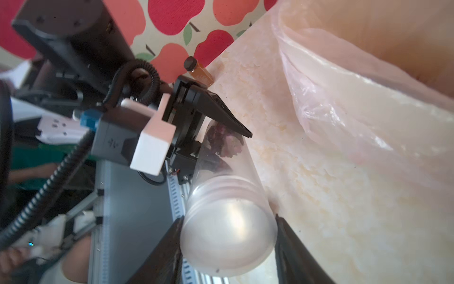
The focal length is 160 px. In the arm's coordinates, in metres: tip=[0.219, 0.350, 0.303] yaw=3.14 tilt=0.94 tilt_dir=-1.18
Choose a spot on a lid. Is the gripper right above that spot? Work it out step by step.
Lid: at (228, 231)
Going straight down, the gripper lands at: (294, 212)
Offset right in the picture ≈ 0.005 m (measured parallel to the ground, though from here the point appears left of the landing spot)
Offset up in the picture ≈ 0.000 m
Picture right, in the arm's axes = (cos(yaw), sin(yaw)) = (cos(3.14), sin(3.14)) = (-1.000, 0.002)
Picture up, in the arm's axes = (-sin(yaw), cos(yaw)) = (-0.002, -1.000)
Move = offset right × picture right + offset up × picture up = 0.005 × (-1.000, 0.002) + 0.000 × (-0.002, -1.000) = (-0.005, 0.000) m
New position = tip + move = (0.219, 0.350) + (-0.005, 0.000) = (0.214, 0.350) m
Distance to move = √((-0.005)² + 0.000²) = 0.005 m
Lined up (within 0.02 m)? 0.005 < 0.02, so yes
